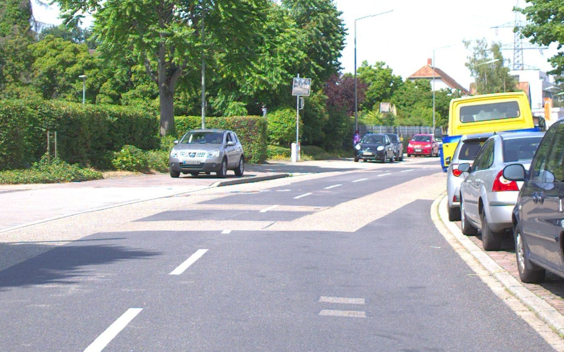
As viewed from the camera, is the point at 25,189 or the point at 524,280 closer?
the point at 524,280

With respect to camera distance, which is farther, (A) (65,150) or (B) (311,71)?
(B) (311,71)

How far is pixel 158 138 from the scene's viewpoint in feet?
180

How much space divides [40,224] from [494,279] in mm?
9631

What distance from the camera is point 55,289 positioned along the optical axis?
12.8 m

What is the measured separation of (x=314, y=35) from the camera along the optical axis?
247 ft

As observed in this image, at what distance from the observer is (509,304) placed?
12581 mm

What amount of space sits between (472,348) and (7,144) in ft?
106

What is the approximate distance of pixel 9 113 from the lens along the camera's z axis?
134 ft

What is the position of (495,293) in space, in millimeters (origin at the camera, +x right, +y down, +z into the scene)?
(2004, 1089, 13264)

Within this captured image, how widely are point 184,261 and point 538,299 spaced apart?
4413 millimetres

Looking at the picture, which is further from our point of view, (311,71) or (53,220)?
(311,71)

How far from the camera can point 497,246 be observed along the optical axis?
18.0m

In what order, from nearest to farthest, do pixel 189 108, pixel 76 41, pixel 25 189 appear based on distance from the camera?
1. pixel 25 189
2. pixel 189 108
3. pixel 76 41

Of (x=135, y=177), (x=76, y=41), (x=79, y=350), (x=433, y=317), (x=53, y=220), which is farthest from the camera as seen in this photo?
(x=76, y=41)

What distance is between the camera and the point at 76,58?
7737 centimetres

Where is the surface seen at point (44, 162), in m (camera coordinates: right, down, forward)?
(-6.97, -0.39, 41.22)

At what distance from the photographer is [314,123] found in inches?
2926

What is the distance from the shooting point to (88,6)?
5561cm

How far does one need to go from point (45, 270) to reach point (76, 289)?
1848mm

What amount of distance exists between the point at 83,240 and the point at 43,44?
60.1 m

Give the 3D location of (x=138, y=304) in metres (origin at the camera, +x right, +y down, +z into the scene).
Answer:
(-1.20, 1.06, 11.75)

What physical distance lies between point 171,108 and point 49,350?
57134 millimetres
